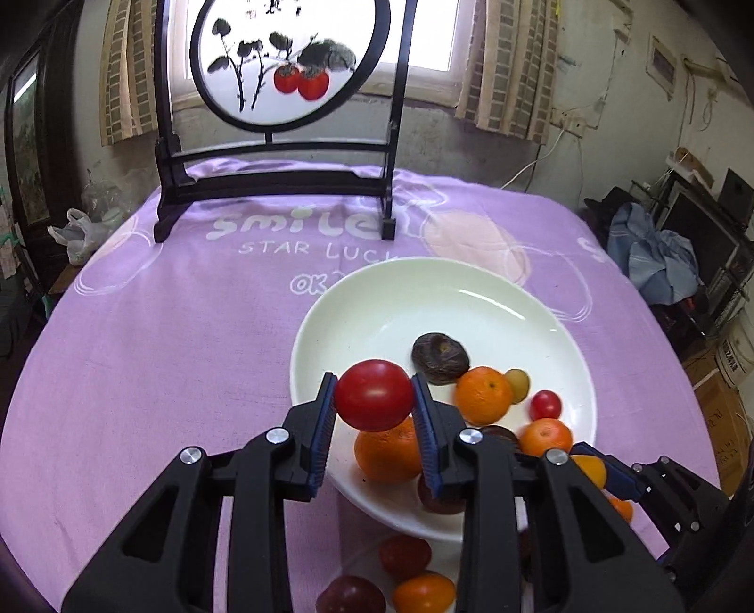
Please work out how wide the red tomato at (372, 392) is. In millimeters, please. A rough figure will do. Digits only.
30
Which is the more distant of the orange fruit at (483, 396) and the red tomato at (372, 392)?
orange fruit
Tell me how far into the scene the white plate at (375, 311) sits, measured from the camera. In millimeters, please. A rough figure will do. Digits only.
261
